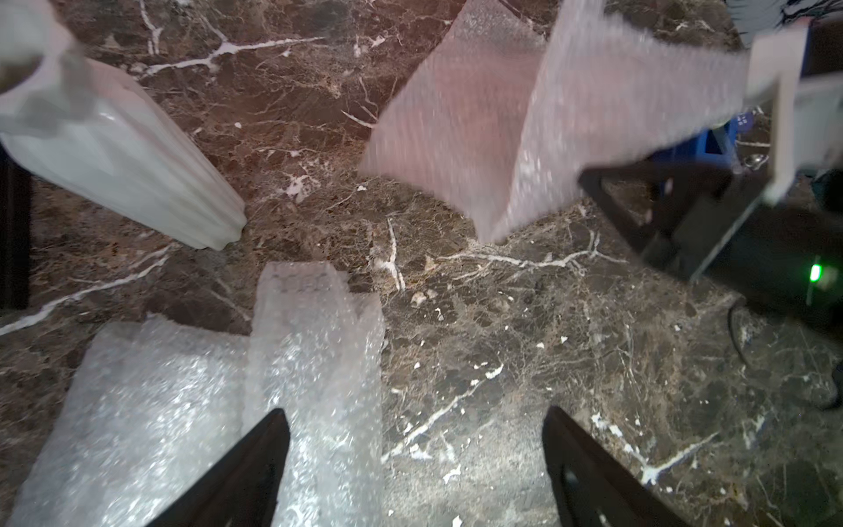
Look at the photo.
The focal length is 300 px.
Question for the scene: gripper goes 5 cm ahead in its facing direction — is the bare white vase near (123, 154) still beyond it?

yes

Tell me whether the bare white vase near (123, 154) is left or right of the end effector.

left

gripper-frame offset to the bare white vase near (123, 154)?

14.0 cm to the left, 6.5 cm up, 8.5 cm forward

